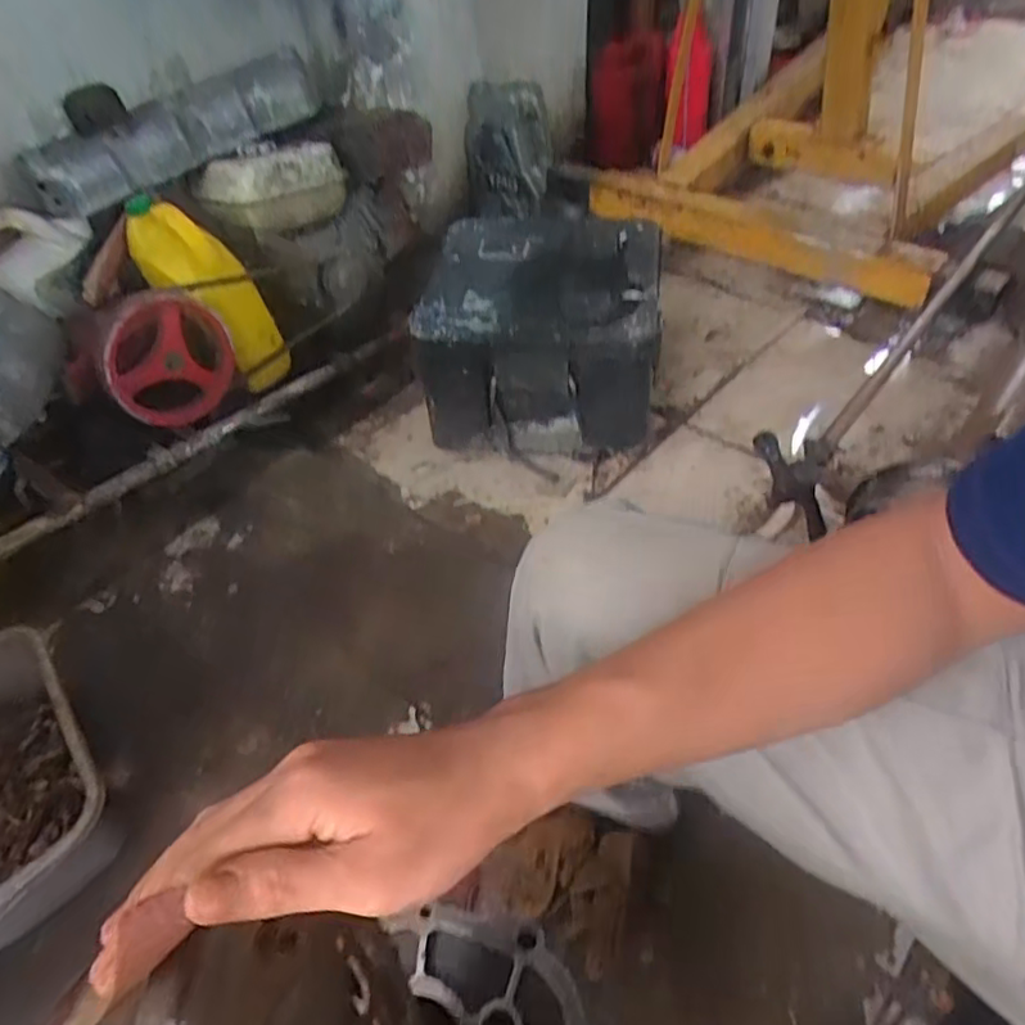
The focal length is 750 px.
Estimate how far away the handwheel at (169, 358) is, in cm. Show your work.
Edges: (167, 290), (167, 429)
Real span ≈ 20.0 cm
Apparent span = 429 − 290 = 139 px
Depth = focal length × real span / apparent span = 750 × 20.0 / 139 = 107.9 cm
